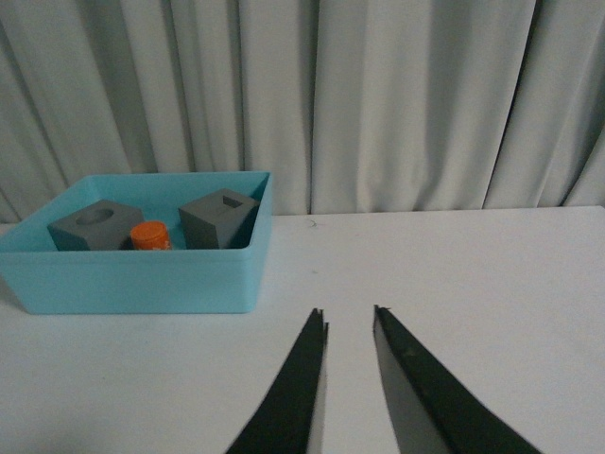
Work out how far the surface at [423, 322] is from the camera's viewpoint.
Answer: The depth is 0.466 m.
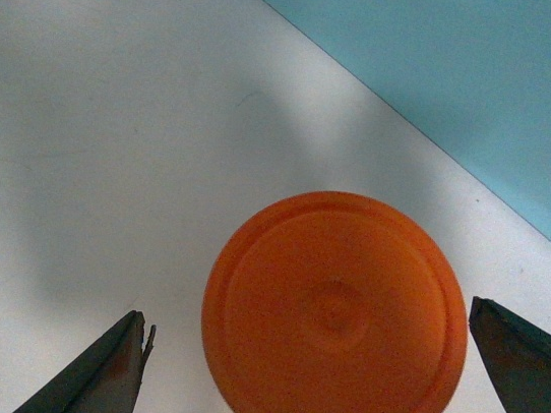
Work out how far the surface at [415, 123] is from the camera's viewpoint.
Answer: The depth is 0.171 m.
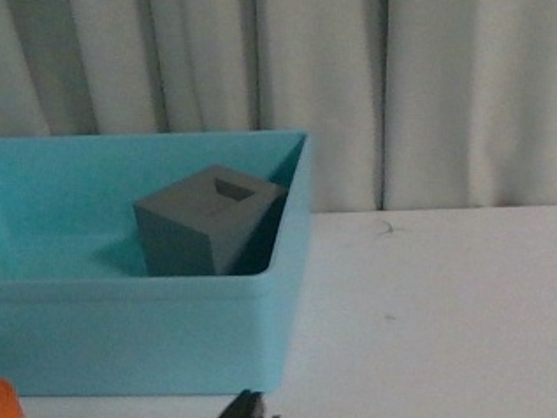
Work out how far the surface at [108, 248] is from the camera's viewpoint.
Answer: The depth is 0.686 m.
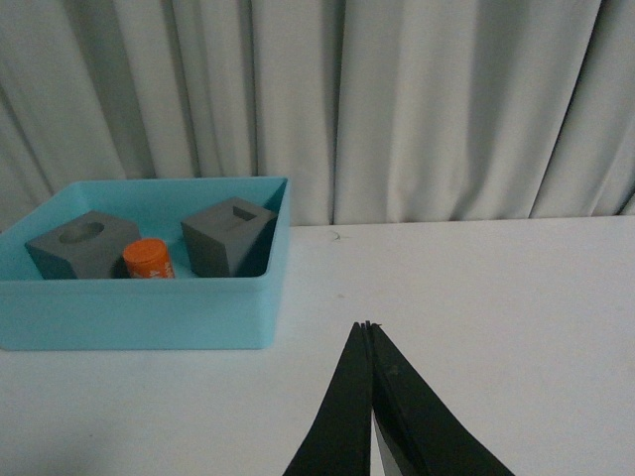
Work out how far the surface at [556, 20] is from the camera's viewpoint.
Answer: The depth is 0.464 m.
